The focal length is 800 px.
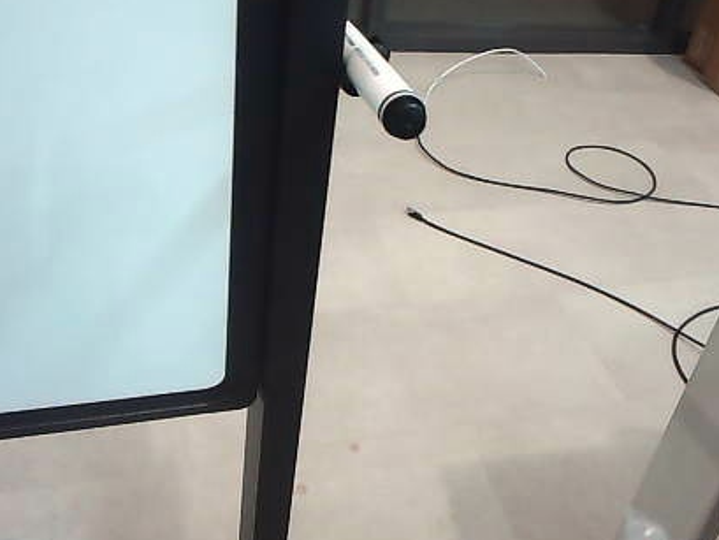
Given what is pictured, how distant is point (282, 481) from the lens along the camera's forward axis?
42.5 cm

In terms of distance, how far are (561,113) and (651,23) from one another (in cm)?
71.7

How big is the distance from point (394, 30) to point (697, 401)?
2.077m

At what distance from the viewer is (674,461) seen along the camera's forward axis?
571 mm

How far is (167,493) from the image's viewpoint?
1.164 metres

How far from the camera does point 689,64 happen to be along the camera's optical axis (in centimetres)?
279.9

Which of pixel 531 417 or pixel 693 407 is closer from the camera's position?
pixel 693 407

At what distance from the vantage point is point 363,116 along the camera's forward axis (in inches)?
83.51

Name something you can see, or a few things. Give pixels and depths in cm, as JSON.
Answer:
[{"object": "slim white pen", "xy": [382, 87], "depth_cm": 26.4}]

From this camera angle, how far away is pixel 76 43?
0.274 metres

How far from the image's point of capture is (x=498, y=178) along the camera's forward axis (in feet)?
6.418

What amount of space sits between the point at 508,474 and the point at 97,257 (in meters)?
0.992

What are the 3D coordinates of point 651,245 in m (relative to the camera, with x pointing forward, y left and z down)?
(1.798, -0.667, -0.056)

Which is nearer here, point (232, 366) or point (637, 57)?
point (232, 366)

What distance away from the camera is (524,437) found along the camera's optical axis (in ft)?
4.172

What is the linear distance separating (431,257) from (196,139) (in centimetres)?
135.5

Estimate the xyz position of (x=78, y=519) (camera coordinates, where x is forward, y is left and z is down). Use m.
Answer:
(1.117, 0.380, 0.338)

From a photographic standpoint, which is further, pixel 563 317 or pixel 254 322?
pixel 563 317
